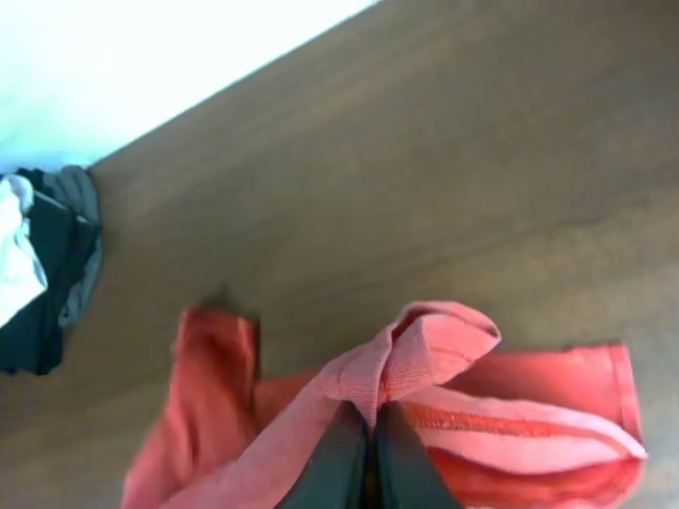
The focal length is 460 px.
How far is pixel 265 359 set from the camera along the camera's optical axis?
0.58 meters

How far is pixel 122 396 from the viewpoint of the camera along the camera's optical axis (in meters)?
0.68

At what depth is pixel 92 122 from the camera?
77.3 cm

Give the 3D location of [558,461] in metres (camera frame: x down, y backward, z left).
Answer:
(0.185, -0.396, -0.196)

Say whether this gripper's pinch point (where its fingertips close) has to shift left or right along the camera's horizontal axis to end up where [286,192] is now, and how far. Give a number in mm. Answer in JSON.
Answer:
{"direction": "left", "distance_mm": 78}

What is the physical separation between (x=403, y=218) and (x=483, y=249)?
103mm

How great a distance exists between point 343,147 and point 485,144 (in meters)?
0.19

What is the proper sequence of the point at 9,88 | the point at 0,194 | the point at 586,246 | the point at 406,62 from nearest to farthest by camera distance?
the point at 586,246
the point at 406,62
the point at 9,88
the point at 0,194

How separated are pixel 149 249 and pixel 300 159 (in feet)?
0.94

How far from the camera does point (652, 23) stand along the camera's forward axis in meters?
0.47

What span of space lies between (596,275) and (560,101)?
0.20m

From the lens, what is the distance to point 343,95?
0.64m

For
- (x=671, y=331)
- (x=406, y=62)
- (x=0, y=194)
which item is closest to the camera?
(x=671, y=331)

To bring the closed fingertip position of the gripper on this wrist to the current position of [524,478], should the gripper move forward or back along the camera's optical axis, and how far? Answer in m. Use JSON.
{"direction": "forward", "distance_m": 0.309}

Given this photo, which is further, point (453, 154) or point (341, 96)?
point (341, 96)

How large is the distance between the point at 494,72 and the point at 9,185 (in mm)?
758

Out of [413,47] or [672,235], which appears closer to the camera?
[672,235]

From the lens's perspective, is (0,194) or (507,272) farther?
(0,194)

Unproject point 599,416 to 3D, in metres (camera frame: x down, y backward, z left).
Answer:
(0.148, -0.401, -0.237)

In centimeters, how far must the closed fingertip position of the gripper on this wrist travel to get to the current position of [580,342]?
40.4

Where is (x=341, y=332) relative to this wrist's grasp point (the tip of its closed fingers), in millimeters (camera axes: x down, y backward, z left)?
(58, -450, 3)

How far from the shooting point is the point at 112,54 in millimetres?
663

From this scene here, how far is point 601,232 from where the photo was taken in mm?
442

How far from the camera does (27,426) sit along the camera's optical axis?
2.464 ft

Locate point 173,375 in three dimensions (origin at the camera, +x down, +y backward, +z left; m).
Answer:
(0.158, -0.612, 0.215)

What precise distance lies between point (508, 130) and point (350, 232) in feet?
0.73

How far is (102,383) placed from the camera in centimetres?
70.0
